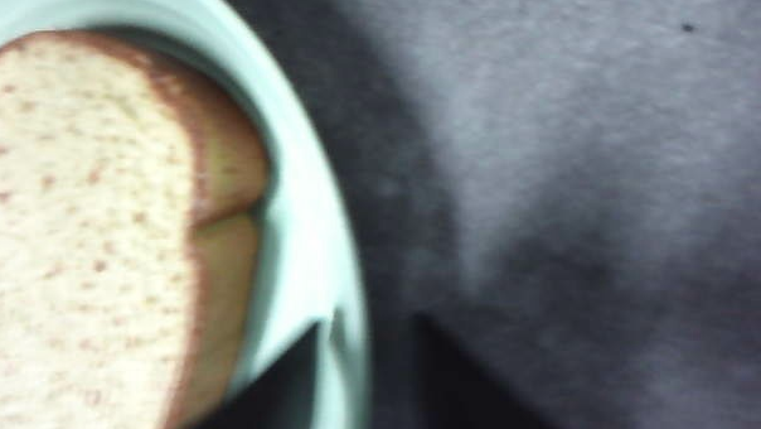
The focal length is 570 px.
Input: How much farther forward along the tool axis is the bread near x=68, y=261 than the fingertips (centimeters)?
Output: 2.6 centimeters
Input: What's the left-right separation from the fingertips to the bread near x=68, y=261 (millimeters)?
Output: left by 77 millimeters
